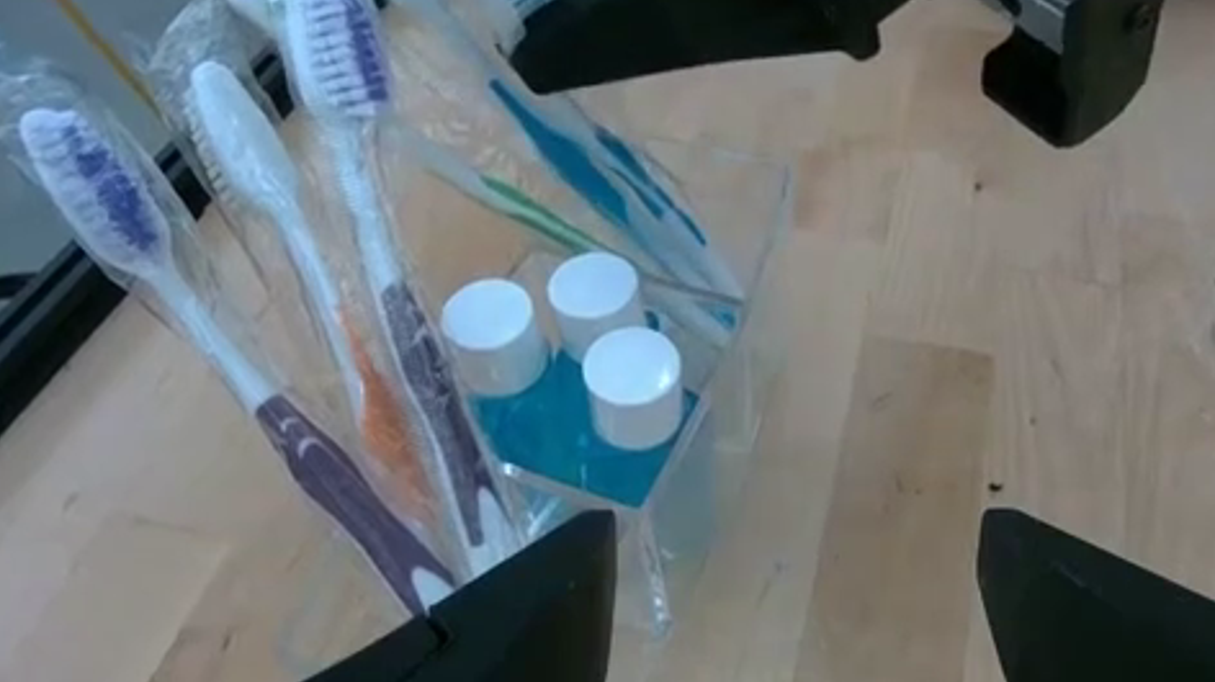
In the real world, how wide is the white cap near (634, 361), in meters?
About 0.02 meters, judging by the image.

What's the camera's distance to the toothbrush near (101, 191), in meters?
I'd say 0.15 meters.

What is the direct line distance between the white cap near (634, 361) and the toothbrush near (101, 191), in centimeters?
I get 10 centimeters.

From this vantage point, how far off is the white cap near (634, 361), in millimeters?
Its depth is about 192 millimeters.

